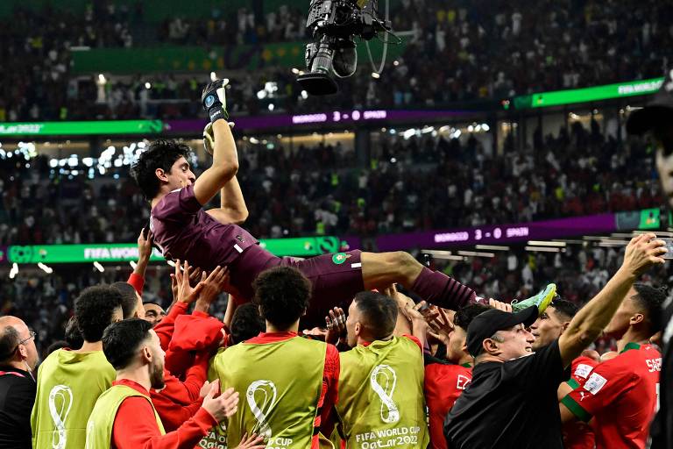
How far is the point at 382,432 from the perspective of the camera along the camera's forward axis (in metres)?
5.36

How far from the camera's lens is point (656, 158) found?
232 cm

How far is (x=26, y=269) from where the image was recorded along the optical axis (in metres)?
31.3

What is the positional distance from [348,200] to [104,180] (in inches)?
349

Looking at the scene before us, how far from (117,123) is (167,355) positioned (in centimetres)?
2774

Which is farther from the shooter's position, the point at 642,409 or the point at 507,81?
the point at 507,81

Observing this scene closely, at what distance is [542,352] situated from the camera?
13.8 ft

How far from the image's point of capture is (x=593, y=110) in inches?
1271

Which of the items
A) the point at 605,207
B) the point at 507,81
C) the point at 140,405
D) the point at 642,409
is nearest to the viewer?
the point at 140,405

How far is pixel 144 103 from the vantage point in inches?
1310

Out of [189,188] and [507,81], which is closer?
[189,188]

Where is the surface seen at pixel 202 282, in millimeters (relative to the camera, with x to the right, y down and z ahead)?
(-787, 343, 5406)

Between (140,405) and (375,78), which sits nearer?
(140,405)

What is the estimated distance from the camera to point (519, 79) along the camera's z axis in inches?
1232

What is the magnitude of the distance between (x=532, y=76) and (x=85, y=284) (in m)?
16.2

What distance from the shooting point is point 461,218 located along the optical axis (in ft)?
91.6

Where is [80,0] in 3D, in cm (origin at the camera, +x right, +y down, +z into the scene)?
(-1052, -919, 3769)

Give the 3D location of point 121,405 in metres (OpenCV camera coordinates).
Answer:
(-1.02, 0.86, 4.37)

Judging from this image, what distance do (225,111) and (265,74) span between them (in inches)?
1165

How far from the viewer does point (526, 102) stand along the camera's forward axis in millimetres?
30281

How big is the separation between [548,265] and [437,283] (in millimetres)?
21960

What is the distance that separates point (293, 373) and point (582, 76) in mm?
27258

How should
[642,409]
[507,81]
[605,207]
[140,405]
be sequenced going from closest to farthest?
[140,405] < [642,409] < [605,207] < [507,81]
